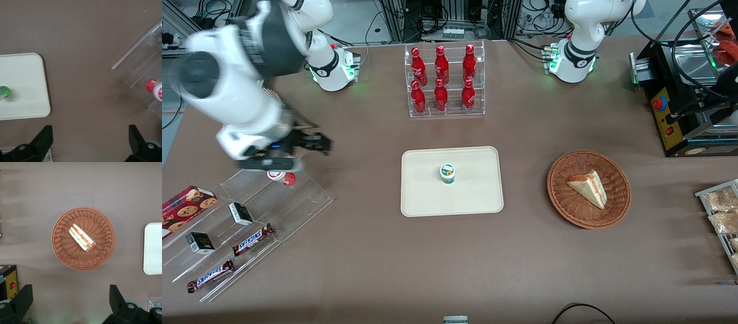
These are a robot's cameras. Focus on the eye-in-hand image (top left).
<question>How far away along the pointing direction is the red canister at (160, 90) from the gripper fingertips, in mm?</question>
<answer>About 213 millimeters.</answer>
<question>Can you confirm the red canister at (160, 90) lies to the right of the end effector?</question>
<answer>Yes</answer>
